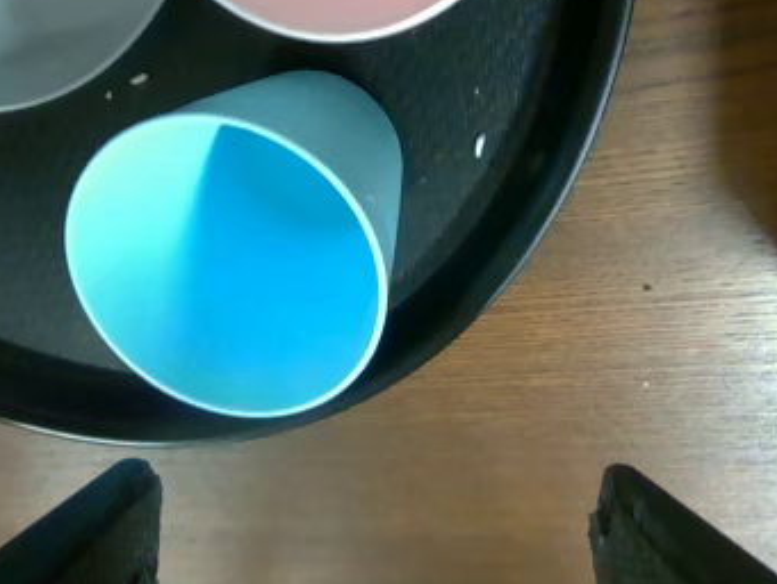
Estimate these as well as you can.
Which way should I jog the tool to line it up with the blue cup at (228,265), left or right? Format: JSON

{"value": "left"}

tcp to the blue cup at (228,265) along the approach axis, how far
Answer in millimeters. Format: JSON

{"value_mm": 125}

